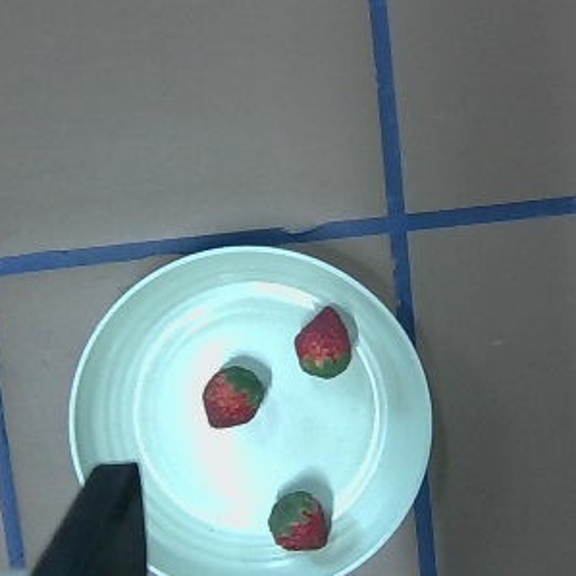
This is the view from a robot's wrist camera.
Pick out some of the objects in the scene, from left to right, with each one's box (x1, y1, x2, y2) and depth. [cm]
1. red strawberry: [202, 366, 264, 428]; 48.2 cm
2. red strawberry: [268, 491, 329, 551]; 49.2 cm
3. red strawberry: [295, 306, 351, 378]; 47.8 cm

